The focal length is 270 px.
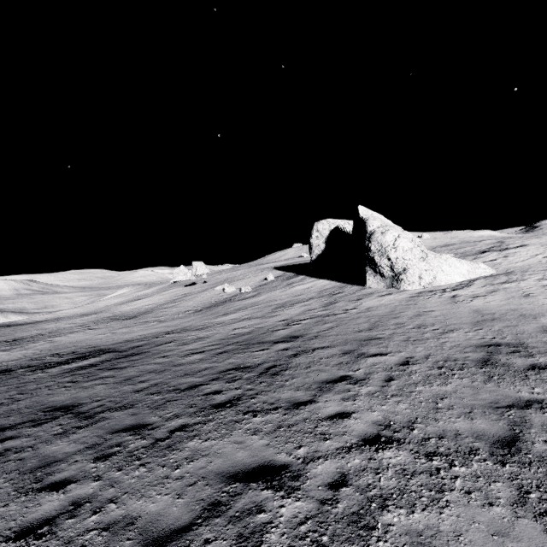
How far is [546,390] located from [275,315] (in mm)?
15531

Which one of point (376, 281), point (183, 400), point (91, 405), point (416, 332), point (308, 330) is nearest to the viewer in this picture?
point (183, 400)

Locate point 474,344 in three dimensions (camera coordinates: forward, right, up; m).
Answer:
(9.64, 7.09, -2.52)

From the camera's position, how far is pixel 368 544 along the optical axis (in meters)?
3.40

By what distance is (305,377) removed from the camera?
8.80 metres

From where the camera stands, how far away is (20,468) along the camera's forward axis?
19.5 ft

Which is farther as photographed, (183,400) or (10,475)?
(183,400)

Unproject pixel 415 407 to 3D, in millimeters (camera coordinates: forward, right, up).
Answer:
(6340, 3299, -3101)

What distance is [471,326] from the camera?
11.5 metres

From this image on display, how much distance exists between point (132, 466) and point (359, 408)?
5.05 metres

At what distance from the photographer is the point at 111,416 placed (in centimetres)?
801

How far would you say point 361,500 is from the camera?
13.2 ft

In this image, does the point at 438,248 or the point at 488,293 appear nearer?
the point at 488,293

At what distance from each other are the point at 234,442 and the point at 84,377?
11.1m

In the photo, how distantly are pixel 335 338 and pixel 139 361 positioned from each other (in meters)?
10.4

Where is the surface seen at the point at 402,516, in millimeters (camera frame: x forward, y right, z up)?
(3709, 1756, -3298)

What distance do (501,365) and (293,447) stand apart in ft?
22.0

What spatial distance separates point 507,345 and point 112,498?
38.2ft

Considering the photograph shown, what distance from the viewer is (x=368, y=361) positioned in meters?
9.29

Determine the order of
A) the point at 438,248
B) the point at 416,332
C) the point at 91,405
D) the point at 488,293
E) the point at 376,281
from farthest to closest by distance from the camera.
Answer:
the point at 438,248
the point at 376,281
the point at 488,293
the point at 416,332
the point at 91,405

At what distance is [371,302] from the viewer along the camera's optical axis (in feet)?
61.2

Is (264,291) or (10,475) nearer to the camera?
(10,475)

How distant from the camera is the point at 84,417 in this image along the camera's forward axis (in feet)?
27.1
